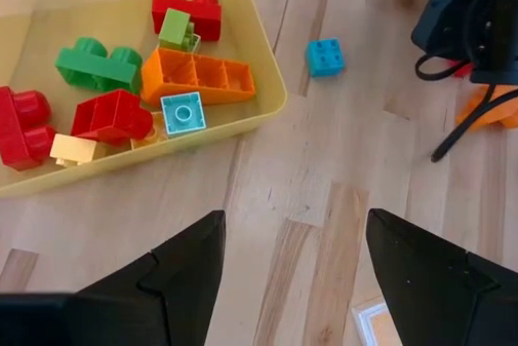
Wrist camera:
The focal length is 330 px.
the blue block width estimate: 3.9 centimeters.
